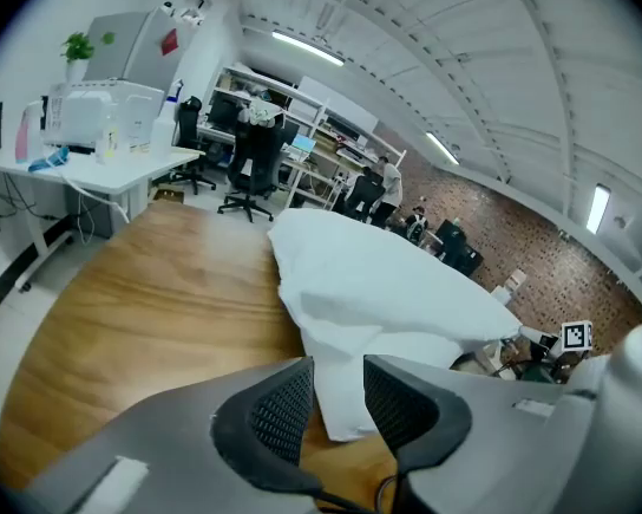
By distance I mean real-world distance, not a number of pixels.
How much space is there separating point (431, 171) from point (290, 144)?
414.9 centimetres

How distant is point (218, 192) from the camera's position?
87.57 inches

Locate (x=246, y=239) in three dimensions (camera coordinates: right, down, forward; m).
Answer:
(-0.164, -0.039, 0.375)

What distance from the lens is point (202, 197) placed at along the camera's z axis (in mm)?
1916

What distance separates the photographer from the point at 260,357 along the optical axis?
189 millimetres

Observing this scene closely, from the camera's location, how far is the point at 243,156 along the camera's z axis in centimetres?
152.7

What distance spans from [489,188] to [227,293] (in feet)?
16.20

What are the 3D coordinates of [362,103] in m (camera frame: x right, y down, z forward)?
(0.845, -3.278, 3.072)

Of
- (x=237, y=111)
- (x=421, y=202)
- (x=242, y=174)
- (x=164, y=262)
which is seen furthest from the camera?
(x=421, y=202)

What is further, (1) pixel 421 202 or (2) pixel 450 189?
(1) pixel 421 202

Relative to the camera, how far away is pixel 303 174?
3392mm

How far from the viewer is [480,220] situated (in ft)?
9.83

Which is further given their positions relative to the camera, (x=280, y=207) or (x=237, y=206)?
(x=280, y=207)

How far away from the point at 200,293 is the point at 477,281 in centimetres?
425.8

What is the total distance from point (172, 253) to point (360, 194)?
108.18 inches

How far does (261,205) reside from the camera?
97.71 inches

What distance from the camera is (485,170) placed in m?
2.94

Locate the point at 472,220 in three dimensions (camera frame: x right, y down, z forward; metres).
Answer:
(3.345, -0.851, 3.168)

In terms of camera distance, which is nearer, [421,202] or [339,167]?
[339,167]

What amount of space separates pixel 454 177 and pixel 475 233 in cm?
165.5

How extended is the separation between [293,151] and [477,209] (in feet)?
12.99

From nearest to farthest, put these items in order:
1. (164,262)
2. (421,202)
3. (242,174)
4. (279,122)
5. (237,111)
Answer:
(164,262) < (279,122) < (242,174) < (237,111) < (421,202)

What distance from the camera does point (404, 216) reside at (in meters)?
5.01
